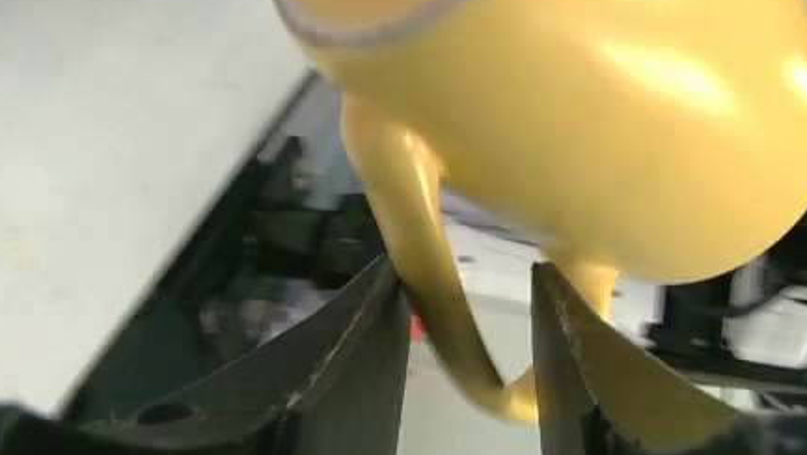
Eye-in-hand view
claw tip to the yellow mug located at (x=589, y=51) distance (meters): 0.060
